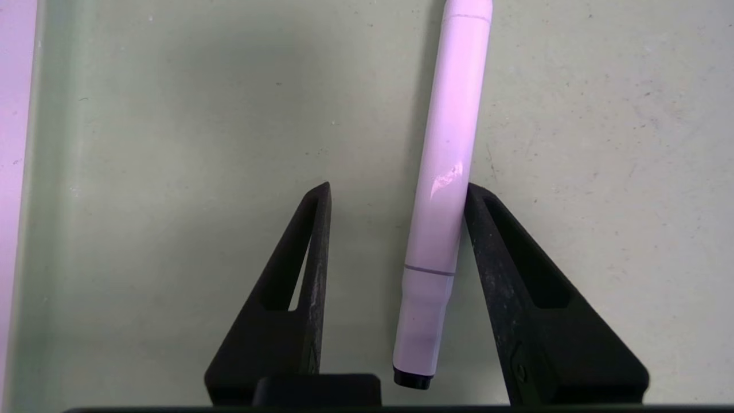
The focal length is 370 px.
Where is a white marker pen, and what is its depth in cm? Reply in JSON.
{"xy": [429, 270], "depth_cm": 11.5}
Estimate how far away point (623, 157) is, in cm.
10.9
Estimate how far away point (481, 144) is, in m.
0.11
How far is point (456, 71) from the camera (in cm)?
10.7
